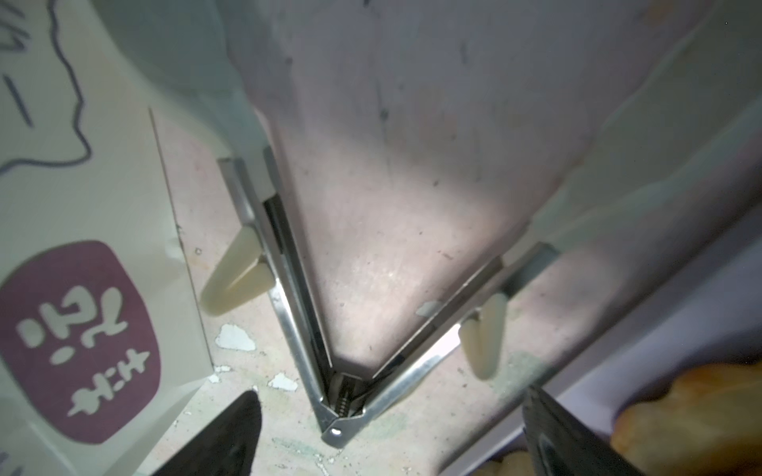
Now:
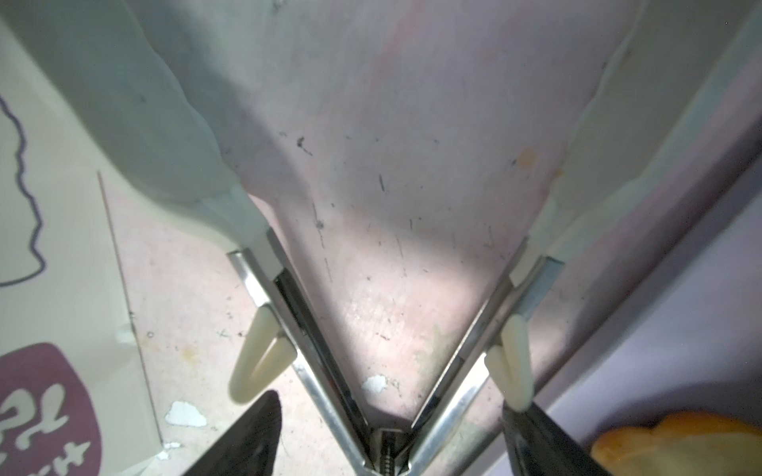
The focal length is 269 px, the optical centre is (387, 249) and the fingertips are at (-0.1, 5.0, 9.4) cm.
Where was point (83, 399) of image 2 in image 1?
[139, 308]
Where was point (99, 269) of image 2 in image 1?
[145, 168]
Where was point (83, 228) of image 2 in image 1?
[128, 120]
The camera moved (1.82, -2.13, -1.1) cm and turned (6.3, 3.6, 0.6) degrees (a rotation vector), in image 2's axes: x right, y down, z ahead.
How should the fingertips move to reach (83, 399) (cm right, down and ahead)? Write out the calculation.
Match in image 1: (139, 308)
Lens distortion: small, but non-square pixels can throw off triangulation
Depth ≈ 10.1 cm
Right of the camera ≈ -11.5 cm
Down from the camera ≈ 5.3 cm
Offset = (right, down, depth) − fingertips = (-11.5, 5.3, 10.1) − (-0.1, 5.0, 9.4) = (-11.4, 0.3, 0.7) cm
Between the fingers? no
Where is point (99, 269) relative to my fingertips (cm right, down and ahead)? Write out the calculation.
Match in image 1: (145, 168)
Lens distortion: small, but non-square pixels can throw off triangulation
Depth ≈ 9.9 cm
Right of the camera = (x − centre x) × depth ÷ focal length = (99 − 387) × 9.9 ÷ 269 = -10.6 cm
Down from the camera = (y − centre y) × depth ÷ focal length = (269 − 249) × 9.9 ÷ 269 = 0.7 cm
Offset = (right, down, depth) − fingertips = (-10.6, 0.7, 9.9) − (-0.1, 5.0, 9.4) = (-10.5, -4.3, 0.5) cm
Between the fingers? no
